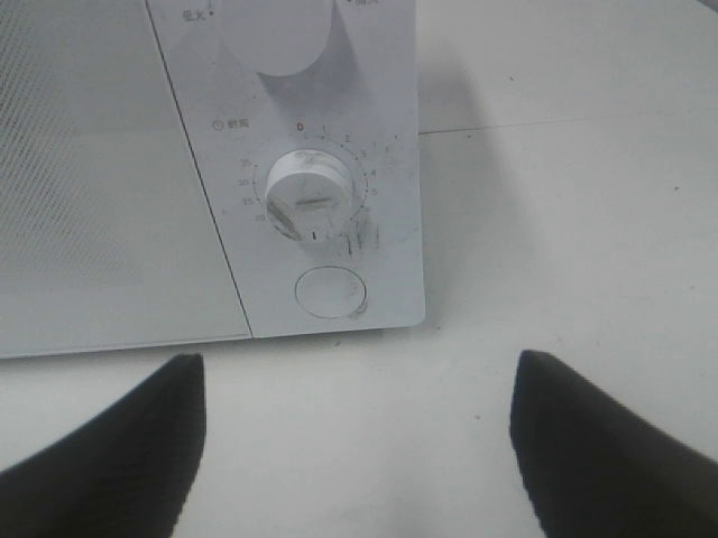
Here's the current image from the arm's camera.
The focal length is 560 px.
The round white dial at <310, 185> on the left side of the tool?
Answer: yes
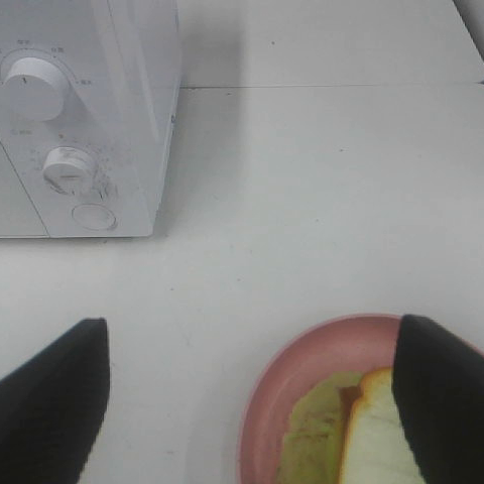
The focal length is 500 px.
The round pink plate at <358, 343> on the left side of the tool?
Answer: no
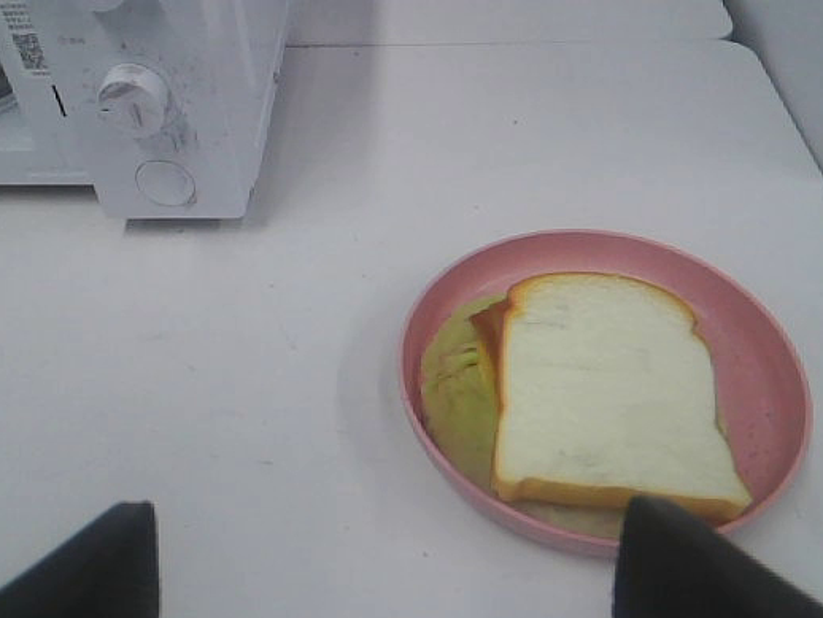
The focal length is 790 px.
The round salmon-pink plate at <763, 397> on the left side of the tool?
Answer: no
